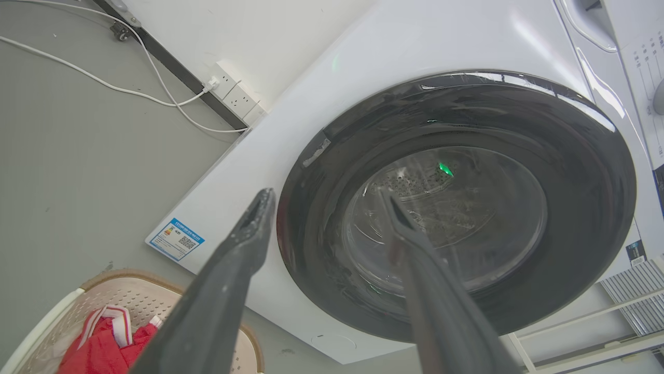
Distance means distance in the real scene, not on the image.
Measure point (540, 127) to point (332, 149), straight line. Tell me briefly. Close to 24.0 centimeters.
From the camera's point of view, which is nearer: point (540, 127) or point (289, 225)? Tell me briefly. That would be point (540, 127).
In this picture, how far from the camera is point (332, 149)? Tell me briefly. 31.0 centimeters or so.
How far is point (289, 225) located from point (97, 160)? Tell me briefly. Somewhere around 50.9 centimeters.
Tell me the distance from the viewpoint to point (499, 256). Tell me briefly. Point (499, 256) sits about 42.7 centimeters away.
